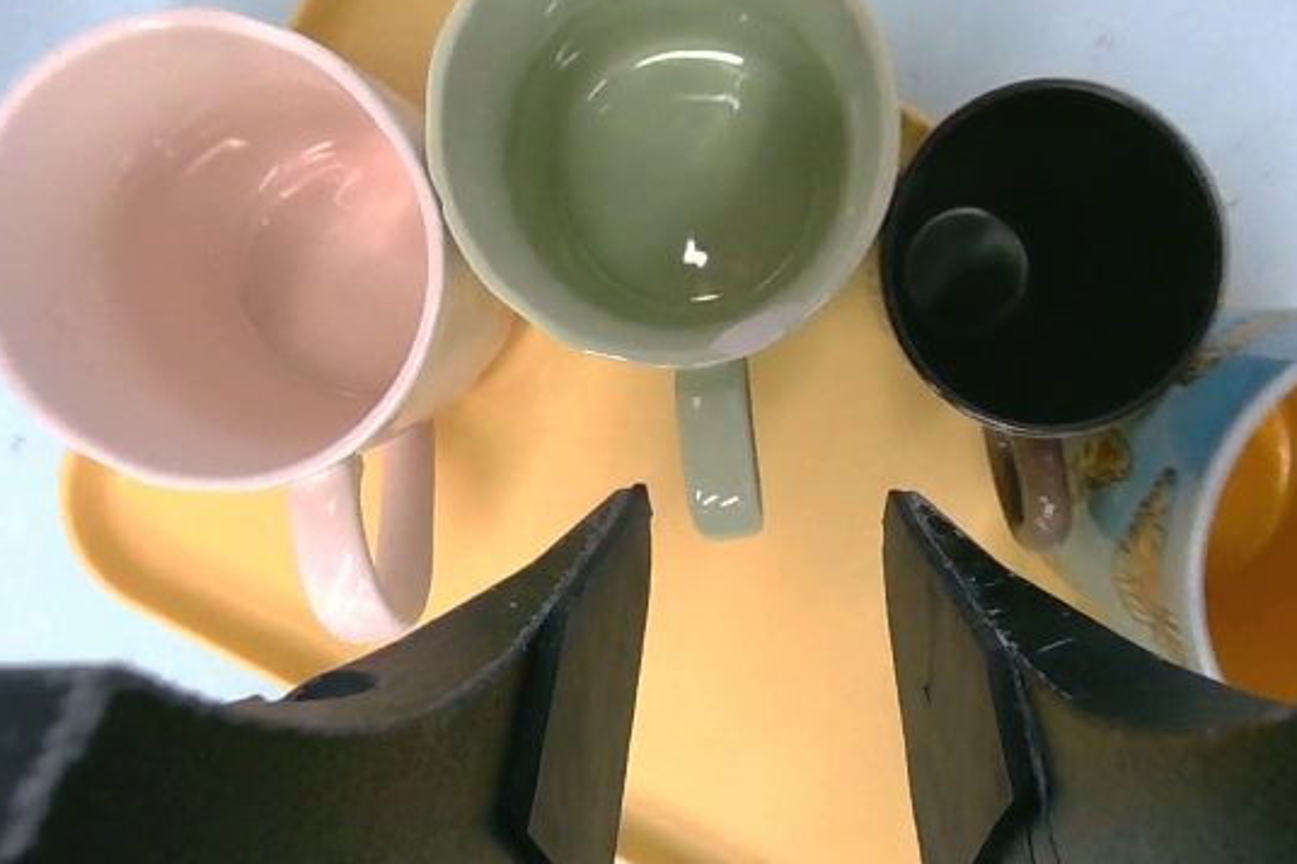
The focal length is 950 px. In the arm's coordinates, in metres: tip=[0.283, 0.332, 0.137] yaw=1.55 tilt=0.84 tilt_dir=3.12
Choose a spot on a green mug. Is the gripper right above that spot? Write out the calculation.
Green mug: pixel (669, 146)
Spot straight below the gripper: (767, 478)
Offset right in the image ≈ -0.027 m
Offset up in the image ≈ 0.081 m
Image right, in the arm's axes = (cos(yaw), sin(yaw)) = (cos(1.55), sin(1.55)) = (0.021, 1.000)
Image up, in the arm's axes = (-sin(yaw), cos(yaw)) = (-1.000, 0.021)
Move = offset right × image right + offset up × image up = -0.027 × (0.021, 1.000) + 0.081 × (-1.000, 0.021) = (-0.082, -0.025) m
New position = tip + move = (0.283, 0.332) + (-0.082, -0.025) = (0.201, 0.307) m
Length of the move = √((-0.082)² + (-0.025)²) = 0.086 m
Lined up (within 0.02 m)? 0.086 ≥ 0.02, so no
